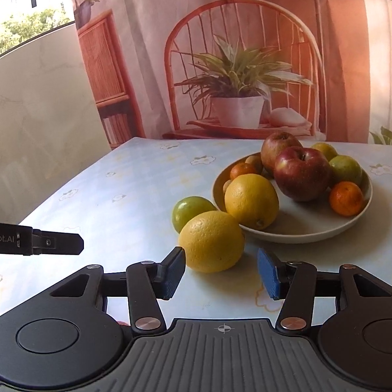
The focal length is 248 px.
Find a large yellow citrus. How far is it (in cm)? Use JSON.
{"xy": [251, 201], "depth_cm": 23.6}
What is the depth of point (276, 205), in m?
0.244
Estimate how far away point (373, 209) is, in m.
0.255
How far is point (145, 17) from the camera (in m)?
0.515
